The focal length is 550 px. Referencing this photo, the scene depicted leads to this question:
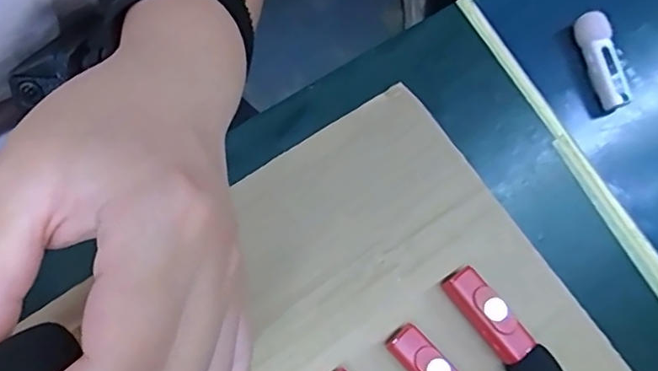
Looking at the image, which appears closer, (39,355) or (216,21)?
(39,355)

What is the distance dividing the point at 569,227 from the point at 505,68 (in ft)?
0.365

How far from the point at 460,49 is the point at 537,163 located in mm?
91

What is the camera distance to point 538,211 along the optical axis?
14.41 inches

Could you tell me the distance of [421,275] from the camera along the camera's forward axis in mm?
269

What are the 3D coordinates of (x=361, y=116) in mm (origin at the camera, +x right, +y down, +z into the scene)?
(15, -34, 292)

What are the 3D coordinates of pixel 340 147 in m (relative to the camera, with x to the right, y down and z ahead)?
(0.004, -0.018, 0.284)

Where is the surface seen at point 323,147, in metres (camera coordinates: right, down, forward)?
(-0.004, -0.019, 0.284)

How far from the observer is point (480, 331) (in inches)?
10.04

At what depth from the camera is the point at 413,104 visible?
11.78 inches

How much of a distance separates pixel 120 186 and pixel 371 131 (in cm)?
17.6

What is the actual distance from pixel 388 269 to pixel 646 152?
0.699 feet

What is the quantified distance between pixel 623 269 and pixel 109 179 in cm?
32.7

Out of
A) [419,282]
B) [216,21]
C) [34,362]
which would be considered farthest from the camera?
[419,282]

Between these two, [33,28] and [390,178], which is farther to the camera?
[390,178]

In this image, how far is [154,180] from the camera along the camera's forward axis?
13.3 centimetres

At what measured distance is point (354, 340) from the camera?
0.251 m

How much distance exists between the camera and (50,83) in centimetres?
22.8

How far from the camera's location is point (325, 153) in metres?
0.283

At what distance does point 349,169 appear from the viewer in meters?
0.280

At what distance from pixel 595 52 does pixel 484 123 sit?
0.082 m

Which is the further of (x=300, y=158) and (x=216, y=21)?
(x=300, y=158)

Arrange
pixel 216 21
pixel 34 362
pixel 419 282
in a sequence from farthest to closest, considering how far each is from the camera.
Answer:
pixel 419 282 > pixel 216 21 > pixel 34 362
